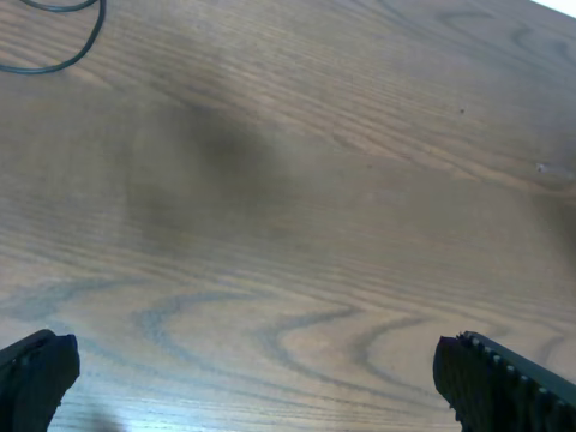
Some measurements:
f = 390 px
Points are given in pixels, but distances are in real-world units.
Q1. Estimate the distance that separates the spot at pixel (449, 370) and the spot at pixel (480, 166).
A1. Roughly 47.8 cm.

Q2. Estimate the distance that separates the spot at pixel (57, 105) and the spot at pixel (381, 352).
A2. Roughly 40.0 cm.

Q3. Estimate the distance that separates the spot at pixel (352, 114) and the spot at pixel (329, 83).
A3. Roughly 4.6 cm.

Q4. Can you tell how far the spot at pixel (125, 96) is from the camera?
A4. Roughly 37.8 cm.

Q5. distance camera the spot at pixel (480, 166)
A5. Roughly 52.0 cm.

